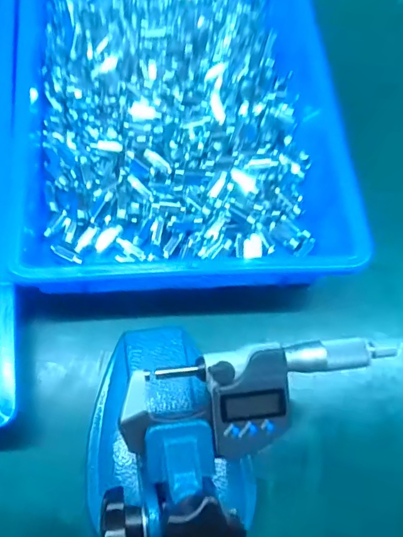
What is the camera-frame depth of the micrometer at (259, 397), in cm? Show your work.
Edges: (120, 414), (396, 353)
Physical size across the line of sight ≈ 15.2 cm
Size in pixels = √((396 - 120)² + (414 - 353)²) = 283 px
Focal length ≈ 490 px
Distance from the camera = focal length · physical size / size in pixels = 490 · 15.2 / 283 = 26.3 cm
